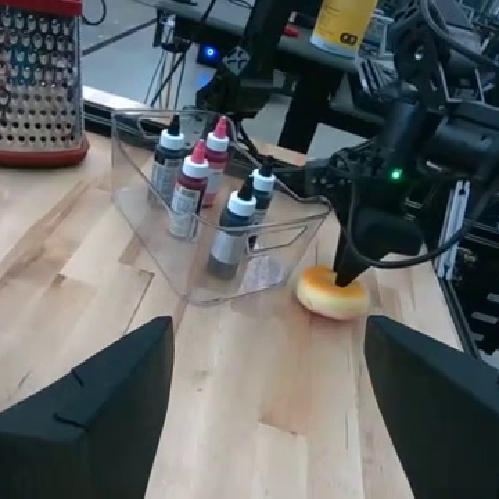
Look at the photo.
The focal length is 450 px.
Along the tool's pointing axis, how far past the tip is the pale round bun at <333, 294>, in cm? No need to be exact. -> 35 centimeters.
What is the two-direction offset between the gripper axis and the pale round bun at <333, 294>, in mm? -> Right: 98 millimeters, then down: 153 millimeters.
